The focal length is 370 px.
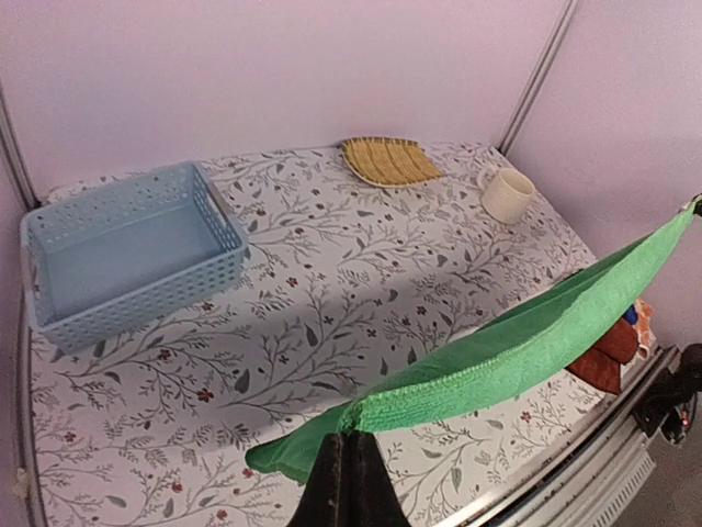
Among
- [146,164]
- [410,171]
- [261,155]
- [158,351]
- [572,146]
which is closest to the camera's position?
[158,351]

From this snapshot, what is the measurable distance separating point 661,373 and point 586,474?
1.167 ft

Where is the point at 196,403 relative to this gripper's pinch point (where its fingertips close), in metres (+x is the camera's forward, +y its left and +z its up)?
(0.297, 0.176, -0.117)

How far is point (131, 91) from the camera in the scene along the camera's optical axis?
50.5 cm

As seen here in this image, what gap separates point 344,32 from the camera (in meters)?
0.60

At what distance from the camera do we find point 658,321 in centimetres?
66.9

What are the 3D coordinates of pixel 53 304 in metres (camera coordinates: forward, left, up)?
(0.404, 0.407, -0.064)

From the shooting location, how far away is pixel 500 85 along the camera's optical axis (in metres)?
0.85

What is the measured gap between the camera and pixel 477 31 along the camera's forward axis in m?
0.69

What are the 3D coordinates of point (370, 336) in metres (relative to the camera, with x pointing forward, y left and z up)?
(0.505, -0.031, -0.107)

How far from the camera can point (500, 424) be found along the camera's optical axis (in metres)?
0.45

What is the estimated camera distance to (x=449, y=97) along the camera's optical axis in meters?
0.81

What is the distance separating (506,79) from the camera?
83.4 centimetres

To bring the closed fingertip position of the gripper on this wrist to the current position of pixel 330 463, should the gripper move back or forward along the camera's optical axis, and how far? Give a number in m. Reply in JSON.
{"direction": "back", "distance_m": 0.018}

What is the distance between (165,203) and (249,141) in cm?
22.3

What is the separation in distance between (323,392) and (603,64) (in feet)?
3.07

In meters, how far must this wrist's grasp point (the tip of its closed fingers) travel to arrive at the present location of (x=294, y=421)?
0.35

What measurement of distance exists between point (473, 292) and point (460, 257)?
77 millimetres

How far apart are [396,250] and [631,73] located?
70.6 cm

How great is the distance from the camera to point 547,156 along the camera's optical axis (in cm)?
90.2

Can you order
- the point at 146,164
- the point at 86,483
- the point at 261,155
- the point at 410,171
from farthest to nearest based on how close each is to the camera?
1. the point at 410,171
2. the point at 261,155
3. the point at 146,164
4. the point at 86,483

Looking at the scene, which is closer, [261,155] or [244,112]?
[244,112]

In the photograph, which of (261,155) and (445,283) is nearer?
(445,283)

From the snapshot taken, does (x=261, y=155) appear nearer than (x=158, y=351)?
No

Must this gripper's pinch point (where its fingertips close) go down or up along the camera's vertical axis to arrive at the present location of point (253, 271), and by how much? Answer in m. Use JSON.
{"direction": "up", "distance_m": 0.033}

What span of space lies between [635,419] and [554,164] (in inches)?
26.71

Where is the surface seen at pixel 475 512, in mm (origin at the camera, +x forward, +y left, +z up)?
(365, -155, -308)
